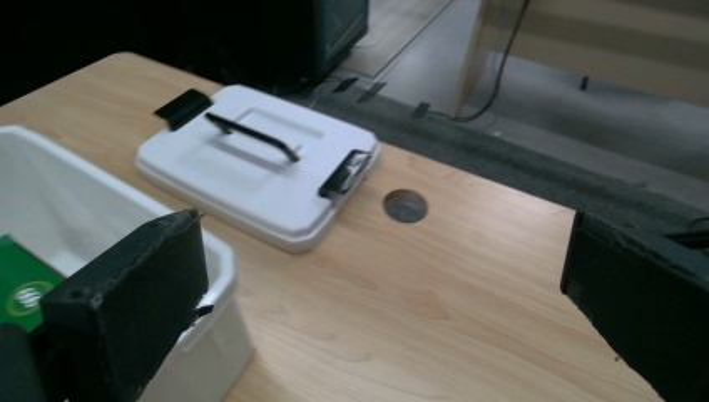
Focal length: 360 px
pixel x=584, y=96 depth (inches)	65.1
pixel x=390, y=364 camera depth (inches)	11.2
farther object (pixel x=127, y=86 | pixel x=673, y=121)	pixel x=673, y=121
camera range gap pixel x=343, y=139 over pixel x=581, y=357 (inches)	5.1
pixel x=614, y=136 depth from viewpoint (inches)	57.7
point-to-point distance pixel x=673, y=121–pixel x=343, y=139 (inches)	70.7
